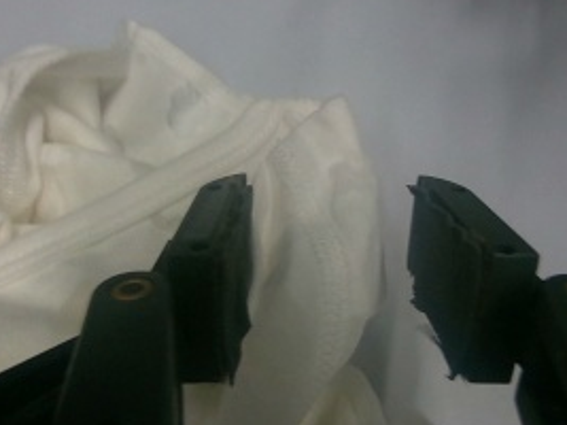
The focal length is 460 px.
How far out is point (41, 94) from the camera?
0.120 meters

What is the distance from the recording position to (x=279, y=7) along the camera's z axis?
16.5cm

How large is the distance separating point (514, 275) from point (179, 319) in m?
0.052

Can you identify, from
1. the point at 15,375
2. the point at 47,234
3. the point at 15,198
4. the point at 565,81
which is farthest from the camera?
the point at 565,81

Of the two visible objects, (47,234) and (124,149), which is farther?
(124,149)

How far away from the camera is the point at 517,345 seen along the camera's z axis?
2.93 inches

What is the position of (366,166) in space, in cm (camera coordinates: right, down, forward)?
(1.7, -0.9, 9.5)

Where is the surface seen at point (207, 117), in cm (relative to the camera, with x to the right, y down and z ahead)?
(-2.5, -3.1, 15.1)

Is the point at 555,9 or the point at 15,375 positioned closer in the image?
the point at 15,375

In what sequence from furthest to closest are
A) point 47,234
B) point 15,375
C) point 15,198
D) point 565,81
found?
point 565,81, point 15,198, point 47,234, point 15,375

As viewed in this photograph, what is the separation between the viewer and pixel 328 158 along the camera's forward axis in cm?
9.5

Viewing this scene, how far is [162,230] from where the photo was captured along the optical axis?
9.5 centimetres

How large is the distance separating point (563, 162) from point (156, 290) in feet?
0.408

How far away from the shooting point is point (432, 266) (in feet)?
0.301

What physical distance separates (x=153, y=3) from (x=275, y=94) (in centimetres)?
6.5

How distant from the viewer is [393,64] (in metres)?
0.152

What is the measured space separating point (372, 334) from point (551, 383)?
2.61 inches

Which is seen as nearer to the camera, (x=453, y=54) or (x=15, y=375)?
(x=15, y=375)

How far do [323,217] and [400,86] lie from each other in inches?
3.15

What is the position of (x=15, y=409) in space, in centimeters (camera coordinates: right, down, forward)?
(-3.4, 2.5, 5.9)

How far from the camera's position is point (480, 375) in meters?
0.078

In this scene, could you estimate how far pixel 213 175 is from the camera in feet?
0.337
